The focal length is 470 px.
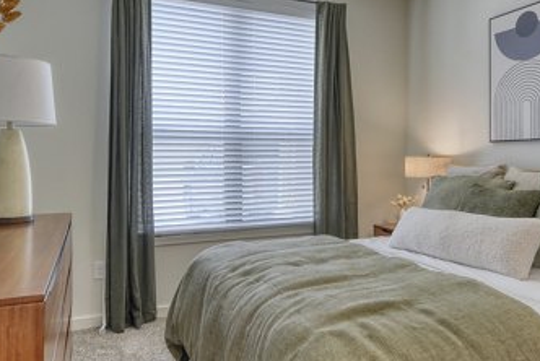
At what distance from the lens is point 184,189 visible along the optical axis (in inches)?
140

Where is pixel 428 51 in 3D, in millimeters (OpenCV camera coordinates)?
(1391, -1136, 4009)

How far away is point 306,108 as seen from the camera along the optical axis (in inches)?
154

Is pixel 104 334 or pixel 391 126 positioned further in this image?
pixel 391 126

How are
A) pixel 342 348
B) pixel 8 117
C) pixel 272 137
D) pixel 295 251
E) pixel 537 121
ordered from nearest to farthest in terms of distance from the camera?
pixel 342 348 < pixel 8 117 < pixel 295 251 < pixel 537 121 < pixel 272 137

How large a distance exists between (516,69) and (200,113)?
227 centimetres

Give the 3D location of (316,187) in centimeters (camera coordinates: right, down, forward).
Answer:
(39, 5, 388)

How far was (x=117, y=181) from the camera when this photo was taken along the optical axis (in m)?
3.19

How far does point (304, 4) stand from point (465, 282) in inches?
110

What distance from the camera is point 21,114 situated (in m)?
1.96

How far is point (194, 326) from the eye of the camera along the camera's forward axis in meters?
2.26

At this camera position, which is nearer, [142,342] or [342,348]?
[342,348]

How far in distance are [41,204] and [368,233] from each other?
2625 mm

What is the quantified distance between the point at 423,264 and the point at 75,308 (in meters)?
2.34

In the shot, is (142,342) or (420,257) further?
(142,342)

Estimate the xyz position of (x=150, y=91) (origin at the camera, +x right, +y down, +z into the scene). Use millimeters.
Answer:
(-826, -622, 3288)

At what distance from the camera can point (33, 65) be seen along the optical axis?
6.62 feet

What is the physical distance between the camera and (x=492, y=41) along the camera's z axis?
3.32 m

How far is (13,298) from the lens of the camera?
3.13 ft

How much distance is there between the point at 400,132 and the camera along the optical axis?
4290mm

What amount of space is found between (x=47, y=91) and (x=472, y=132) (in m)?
2.93

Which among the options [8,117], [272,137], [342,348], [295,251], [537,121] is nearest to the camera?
[342,348]

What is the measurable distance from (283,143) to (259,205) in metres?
0.54
